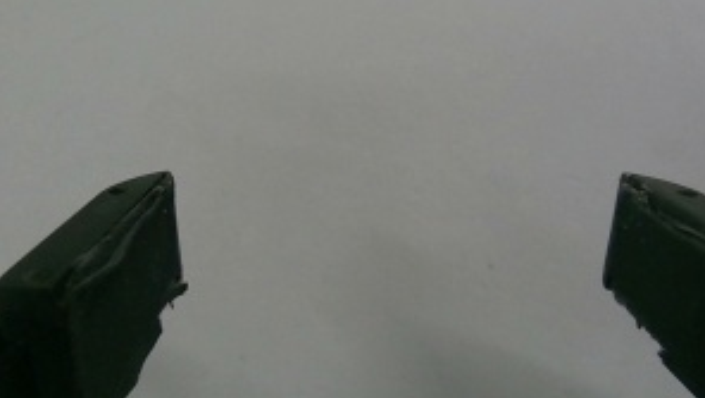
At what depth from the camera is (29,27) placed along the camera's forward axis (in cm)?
20.2

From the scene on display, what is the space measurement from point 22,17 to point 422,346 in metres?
0.201

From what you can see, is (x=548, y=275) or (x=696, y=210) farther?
(x=548, y=275)

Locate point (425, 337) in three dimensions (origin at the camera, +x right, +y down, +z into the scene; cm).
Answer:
(2.0, 3.8, 14.6)

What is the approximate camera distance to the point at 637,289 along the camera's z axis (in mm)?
87

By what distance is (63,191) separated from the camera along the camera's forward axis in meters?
0.165

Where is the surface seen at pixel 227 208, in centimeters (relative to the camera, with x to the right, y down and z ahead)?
(-4.0, 0.3, 16.4)

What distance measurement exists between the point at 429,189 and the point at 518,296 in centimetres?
4.2

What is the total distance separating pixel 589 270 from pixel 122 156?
0.153 meters

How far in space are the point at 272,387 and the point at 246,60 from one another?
4.69 inches

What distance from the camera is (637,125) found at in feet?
0.608

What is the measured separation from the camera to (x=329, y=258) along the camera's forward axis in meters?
0.157

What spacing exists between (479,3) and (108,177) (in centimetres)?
16.2

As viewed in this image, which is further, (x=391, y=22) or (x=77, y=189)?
(x=391, y=22)

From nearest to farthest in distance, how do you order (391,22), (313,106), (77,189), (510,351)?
(510,351) → (77,189) → (313,106) → (391,22)

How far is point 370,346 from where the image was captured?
144 millimetres

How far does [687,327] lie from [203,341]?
4.47 inches

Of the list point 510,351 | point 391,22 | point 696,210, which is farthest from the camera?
point 391,22

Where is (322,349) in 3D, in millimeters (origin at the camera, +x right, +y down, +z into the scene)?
(-8, 41, 143)

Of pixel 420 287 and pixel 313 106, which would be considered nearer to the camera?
pixel 420 287

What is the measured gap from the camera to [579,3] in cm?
21.8

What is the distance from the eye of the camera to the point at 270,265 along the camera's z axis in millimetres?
155

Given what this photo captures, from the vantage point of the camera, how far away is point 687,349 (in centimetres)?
7.7
